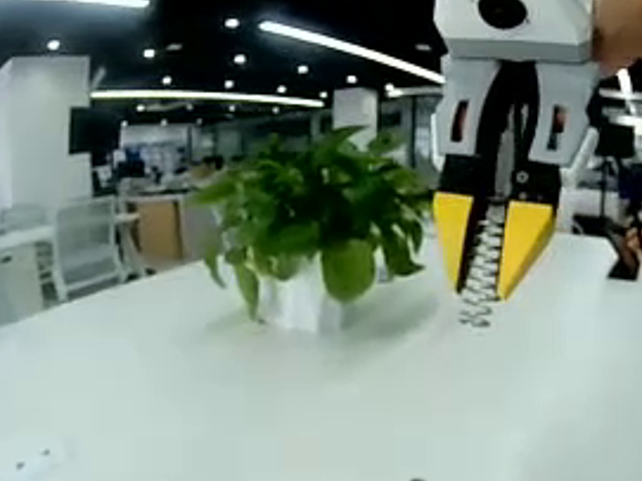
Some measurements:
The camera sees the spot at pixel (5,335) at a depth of 85.2 centimeters.
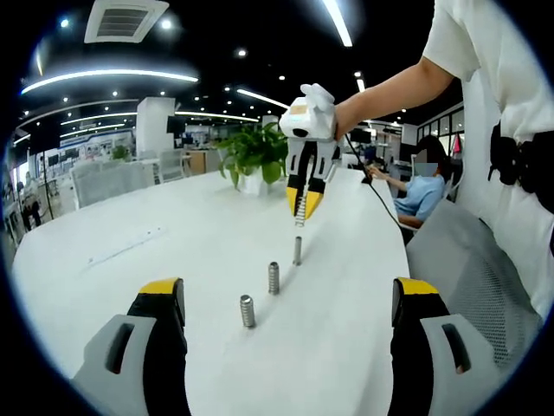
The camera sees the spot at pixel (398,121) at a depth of 496.5 centimeters.
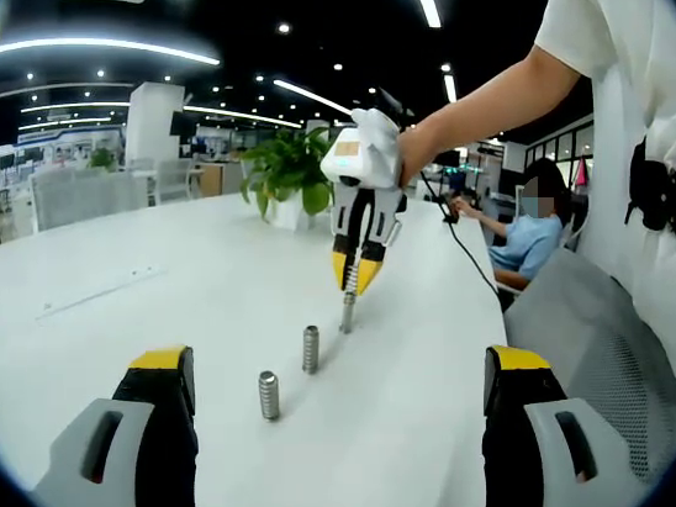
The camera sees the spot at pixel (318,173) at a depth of 66.7 centimeters.
